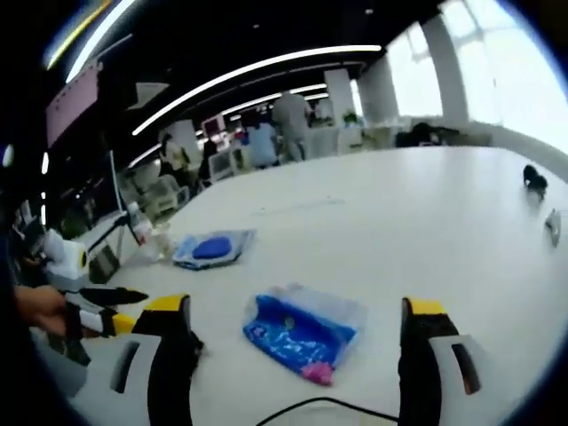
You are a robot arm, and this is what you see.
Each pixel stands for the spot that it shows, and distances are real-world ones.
Query: How far is the spot at x=287, y=114 located from the spot at x=237, y=230?
Result: Approx. 8 ft.
Query: camera to the spot at x=422, y=86 distance pls
Result: Approx. 7 ft.
Query: From the camera's point of view, is the spot at x=237, y=230 or the spot at x=442, y=140 farther away?
Result: The spot at x=442, y=140.
Query: Is it the spot at x=287, y=114 or the spot at x=428, y=132 that's farther from the camera?
Result: The spot at x=287, y=114.
Query: Which sits further from the lens, the spot at x=381, y=316 or the spot at x=194, y=283?
Result: The spot at x=194, y=283.
